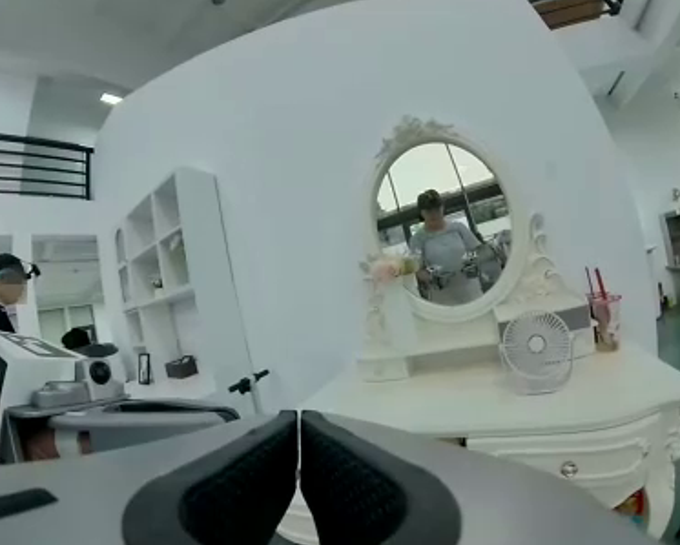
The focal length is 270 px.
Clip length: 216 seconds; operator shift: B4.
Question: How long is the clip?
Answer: 216 seconds

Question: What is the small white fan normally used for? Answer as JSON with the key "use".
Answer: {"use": "blowing air to cool people"}

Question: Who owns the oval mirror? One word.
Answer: Unknown

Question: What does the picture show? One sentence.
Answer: A gripper points toward an ornate white dressing table with an oval mirror, a small fan and a drink on it, in a white room.

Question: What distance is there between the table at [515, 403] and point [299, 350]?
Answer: around 87 cm

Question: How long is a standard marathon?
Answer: About 42.2 kilometres

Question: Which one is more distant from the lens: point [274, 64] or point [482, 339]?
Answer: point [274, 64]

